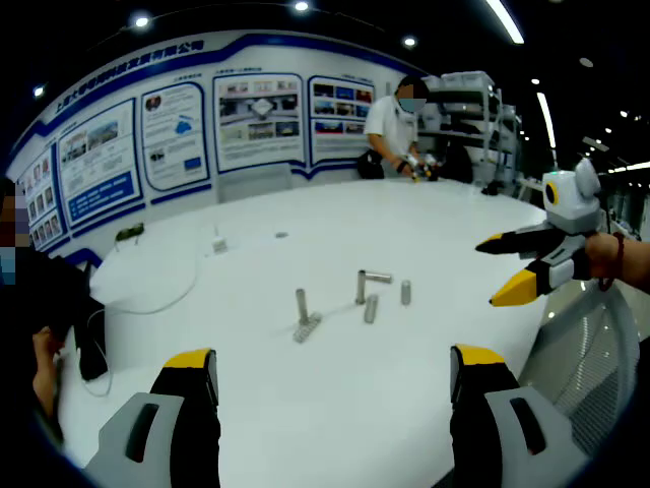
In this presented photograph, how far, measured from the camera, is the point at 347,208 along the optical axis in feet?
2.588

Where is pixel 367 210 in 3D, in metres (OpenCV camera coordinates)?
(0.134, -0.139, 0.762)

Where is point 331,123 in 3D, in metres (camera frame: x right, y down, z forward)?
(0.020, -1.470, 2.217)

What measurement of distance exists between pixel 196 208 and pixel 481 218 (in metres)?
2.312

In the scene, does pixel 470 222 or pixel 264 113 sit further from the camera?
pixel 264 113

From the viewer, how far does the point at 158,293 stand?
345 millimetres

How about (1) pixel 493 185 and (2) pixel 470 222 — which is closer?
(2) pixel 470 222

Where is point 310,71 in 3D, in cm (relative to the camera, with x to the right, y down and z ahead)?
(-21.9, -198.1, 179.6)

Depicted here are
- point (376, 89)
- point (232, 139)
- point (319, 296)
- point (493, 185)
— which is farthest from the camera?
point (376, 89)

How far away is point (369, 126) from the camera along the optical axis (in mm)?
1364

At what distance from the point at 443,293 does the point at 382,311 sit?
0.125m

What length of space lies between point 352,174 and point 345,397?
8.992 feet

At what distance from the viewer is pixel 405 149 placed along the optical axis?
1.483 metres

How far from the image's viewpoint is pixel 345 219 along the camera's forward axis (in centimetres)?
69.0

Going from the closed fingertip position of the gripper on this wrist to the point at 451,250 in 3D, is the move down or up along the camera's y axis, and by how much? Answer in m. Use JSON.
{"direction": "up", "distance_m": 0.056}

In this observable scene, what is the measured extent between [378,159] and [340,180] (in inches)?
42.55

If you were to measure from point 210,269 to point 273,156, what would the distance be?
196.5 cm

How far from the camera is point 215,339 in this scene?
26.2 cm

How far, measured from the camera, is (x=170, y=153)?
148.6cm

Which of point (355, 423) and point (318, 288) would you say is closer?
point (355, 423)

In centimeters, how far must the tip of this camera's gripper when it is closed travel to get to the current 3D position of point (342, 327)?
18.1

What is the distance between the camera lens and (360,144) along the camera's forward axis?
2.529 metres

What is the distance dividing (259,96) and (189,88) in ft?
2.456

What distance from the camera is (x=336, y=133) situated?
2304 mm

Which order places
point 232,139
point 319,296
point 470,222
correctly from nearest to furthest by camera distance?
point 319,296, point 470,222, point 232,139

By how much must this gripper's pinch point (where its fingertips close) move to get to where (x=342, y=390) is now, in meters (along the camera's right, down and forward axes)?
(0.011, 0.097, 0.085)

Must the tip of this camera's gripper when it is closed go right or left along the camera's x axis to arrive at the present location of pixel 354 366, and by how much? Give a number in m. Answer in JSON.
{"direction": "right", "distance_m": 0.026}
